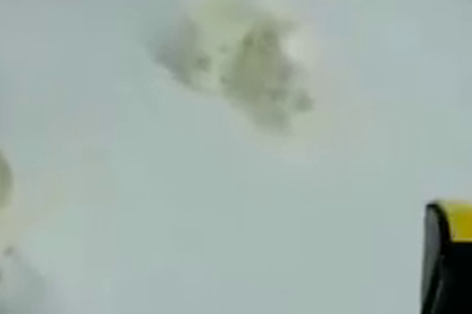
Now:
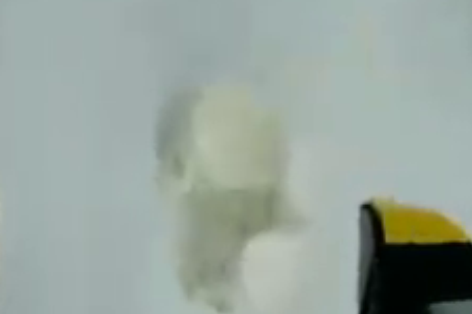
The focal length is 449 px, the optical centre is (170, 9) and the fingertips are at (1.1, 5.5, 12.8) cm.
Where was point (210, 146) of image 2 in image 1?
[212, 26]
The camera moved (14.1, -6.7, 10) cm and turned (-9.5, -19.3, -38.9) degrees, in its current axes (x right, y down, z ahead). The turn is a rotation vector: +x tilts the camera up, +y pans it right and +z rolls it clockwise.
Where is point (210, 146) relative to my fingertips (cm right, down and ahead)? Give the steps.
Same point in image 1: (212, 26)
Lens distortion: small
With the camera's turn undone = (212, 26) rotated by (9.5, 19.3, 38.9) degrees = (367, 32)
Disparity in x = 367 - 210 = 157 px
Pixels from centre = 367 - 170 = 197 px
Depth = (focal length · move right - pixels from centre · move ahead) / disparity = (449 · 14.1 - 197 · 10) / 157 = (6330.9 - 1970) / 157 = 4360.9 / 157 = 27.8 cm
Right of the camera ≈ 2.5 cm
Down from the camera ≈ 8.8 cm
Offset = (right, down, depth) - fingertips = (2.5, 8.8, 27.8) - (1.1, 5.5, 12.8) = (1.4, 3.3, 15.0) cm
Between the fingers? no
